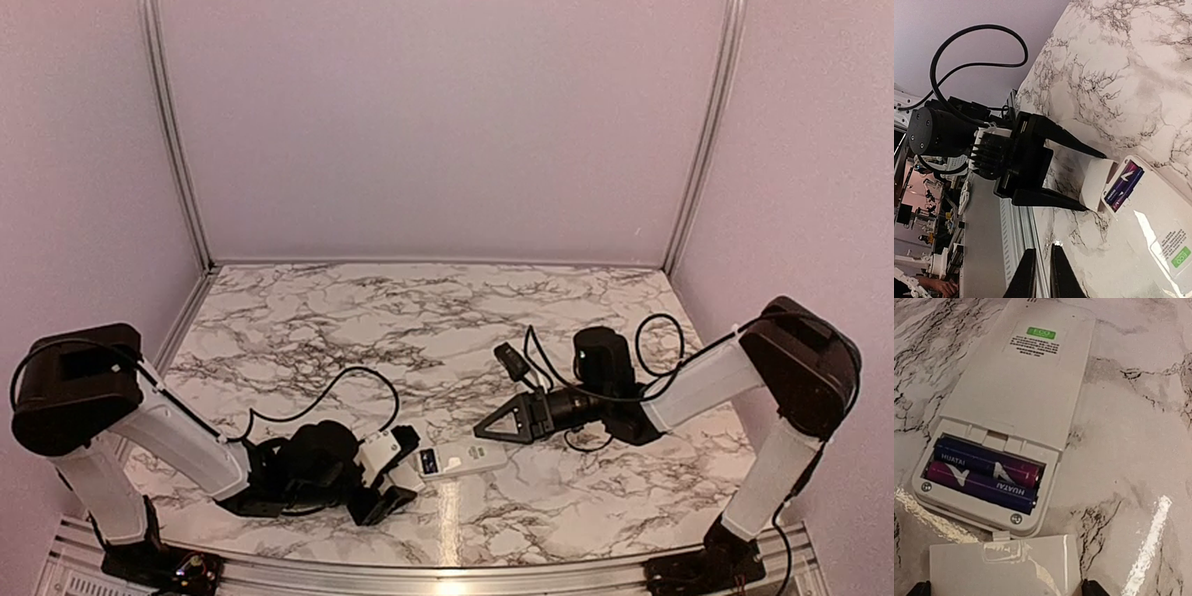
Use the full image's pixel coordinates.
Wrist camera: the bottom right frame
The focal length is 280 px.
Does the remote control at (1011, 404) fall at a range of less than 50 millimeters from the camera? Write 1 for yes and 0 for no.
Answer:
0
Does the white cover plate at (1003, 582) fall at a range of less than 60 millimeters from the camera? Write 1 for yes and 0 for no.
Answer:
0
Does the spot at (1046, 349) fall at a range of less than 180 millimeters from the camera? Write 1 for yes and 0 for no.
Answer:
1
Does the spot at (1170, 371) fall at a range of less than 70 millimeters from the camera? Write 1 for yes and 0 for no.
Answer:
0
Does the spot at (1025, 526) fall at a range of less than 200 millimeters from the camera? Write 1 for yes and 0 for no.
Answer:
1
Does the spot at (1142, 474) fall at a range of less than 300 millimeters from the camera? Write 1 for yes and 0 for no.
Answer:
1
